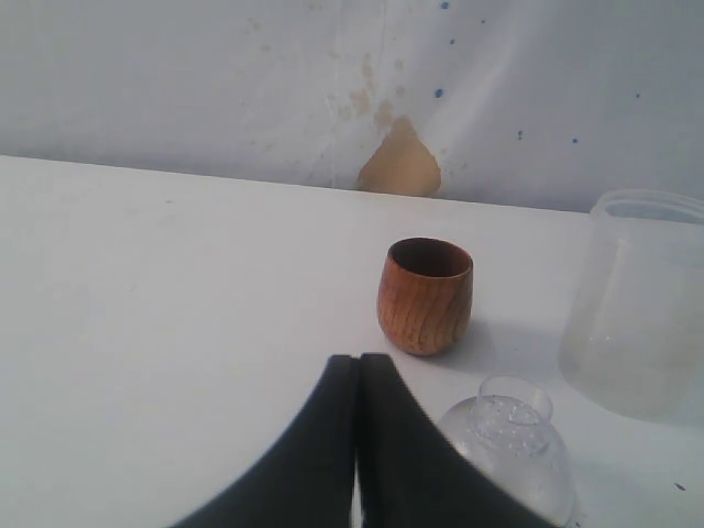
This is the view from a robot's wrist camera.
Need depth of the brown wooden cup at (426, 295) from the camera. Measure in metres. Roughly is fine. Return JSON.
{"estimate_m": 0.39}
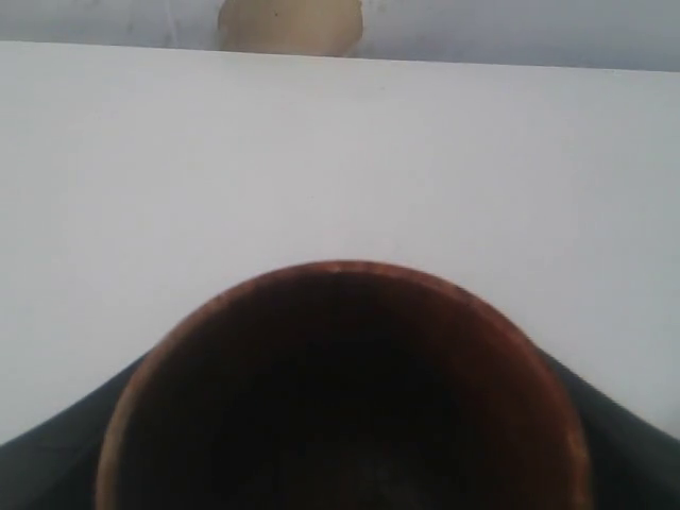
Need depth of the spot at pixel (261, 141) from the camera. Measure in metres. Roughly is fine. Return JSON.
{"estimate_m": 0.33}
